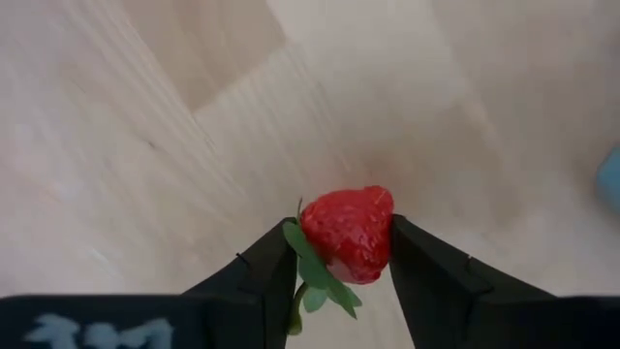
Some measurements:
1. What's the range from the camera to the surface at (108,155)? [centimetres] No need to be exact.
14
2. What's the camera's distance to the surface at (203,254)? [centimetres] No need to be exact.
14
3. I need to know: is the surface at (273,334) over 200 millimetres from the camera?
no
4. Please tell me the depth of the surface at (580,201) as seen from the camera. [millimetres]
118
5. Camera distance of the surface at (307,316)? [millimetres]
144
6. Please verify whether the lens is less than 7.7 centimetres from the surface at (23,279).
no
